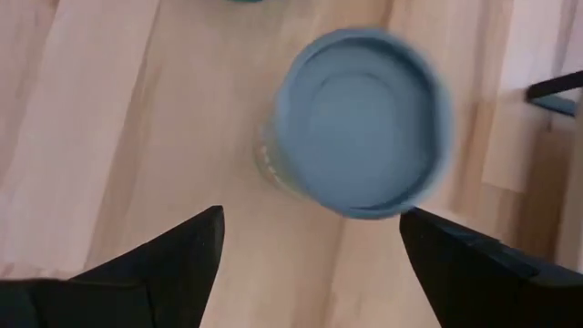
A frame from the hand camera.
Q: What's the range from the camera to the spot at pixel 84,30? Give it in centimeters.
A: 15.4
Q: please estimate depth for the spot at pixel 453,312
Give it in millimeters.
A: 79
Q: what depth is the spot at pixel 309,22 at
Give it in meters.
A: 0.179
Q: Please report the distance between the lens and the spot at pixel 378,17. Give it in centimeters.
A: 18.9
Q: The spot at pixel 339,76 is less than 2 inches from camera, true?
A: No.
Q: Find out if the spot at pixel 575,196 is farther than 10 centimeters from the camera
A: Yes.
